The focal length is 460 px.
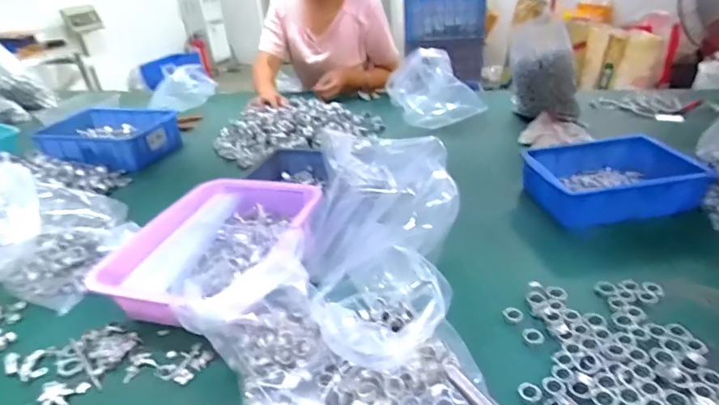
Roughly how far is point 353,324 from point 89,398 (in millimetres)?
301

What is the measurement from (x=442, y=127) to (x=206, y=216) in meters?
0.58

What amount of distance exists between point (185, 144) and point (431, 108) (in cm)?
63.6

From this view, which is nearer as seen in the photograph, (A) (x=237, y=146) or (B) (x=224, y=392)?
(B) (x=224, y=392)

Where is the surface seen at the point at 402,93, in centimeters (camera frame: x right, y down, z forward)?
(10.9, -27.5, 114.9)

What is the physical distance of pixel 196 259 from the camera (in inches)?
25.53

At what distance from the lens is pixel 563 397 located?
44.7cm

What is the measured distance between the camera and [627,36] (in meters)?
1.90

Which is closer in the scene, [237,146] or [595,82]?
[237,146]

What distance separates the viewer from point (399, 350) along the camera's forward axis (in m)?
0.47

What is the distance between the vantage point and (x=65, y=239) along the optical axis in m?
0.73

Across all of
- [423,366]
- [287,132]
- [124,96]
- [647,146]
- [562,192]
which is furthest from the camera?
[124,96]

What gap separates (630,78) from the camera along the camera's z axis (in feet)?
6.64

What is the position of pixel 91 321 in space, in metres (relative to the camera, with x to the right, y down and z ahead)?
(-0.356, 0.157, 0.603)

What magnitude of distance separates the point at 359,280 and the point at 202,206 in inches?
11.64

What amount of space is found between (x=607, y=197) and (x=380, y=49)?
91.1 centimetres

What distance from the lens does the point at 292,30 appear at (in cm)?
137.9

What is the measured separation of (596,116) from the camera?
113.0cm

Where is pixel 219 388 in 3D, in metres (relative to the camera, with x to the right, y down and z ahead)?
(-0.152, 0.202, 0.494)

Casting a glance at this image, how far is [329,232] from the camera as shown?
619 millimetres

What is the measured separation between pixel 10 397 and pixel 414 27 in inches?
106.08

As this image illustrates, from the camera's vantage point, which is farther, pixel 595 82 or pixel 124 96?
pixel 595 82

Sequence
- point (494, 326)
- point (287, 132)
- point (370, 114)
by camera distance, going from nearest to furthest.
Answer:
point (494, 326)
point (287, 132)
point (370, 114)
